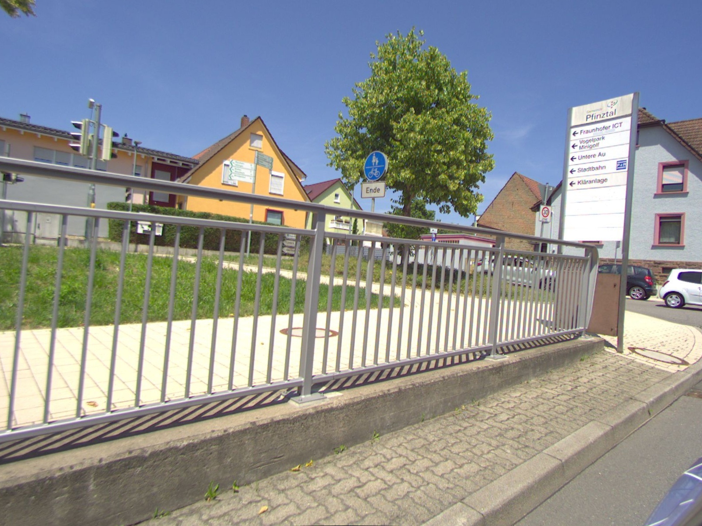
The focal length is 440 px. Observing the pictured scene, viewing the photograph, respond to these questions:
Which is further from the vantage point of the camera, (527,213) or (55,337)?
(527,213)

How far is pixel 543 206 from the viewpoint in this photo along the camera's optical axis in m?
15.9

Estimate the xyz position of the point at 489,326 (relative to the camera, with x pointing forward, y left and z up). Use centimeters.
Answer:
(669, -212, -94)

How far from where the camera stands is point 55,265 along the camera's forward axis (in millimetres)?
7177

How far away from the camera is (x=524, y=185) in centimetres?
4103

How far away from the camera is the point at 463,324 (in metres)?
6.78

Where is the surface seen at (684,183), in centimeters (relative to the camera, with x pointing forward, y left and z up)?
(2728, -2084, 481)

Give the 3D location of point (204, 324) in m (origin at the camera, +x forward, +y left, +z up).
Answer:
(5.54, 1.86, -0.76)

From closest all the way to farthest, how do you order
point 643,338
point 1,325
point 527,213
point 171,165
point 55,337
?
1. point 55,337
2. point 1,325
3. point 643,338
4. point 171,165
5. point 527,213

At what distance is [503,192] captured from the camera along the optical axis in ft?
140

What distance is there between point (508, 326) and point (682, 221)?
23.4m

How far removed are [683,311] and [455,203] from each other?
8357mm

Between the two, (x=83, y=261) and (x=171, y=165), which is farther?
(x=171, y=165)

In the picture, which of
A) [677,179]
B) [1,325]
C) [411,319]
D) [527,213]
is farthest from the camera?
[527,213]

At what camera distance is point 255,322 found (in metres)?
5.93

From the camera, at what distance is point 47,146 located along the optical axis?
26.1 m

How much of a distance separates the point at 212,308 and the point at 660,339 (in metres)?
7.61

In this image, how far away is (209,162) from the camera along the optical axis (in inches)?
1139

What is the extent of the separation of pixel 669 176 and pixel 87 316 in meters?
28.6

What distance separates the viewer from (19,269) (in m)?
6.42

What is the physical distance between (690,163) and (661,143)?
1.84 m

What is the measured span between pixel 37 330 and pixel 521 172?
1696 inches
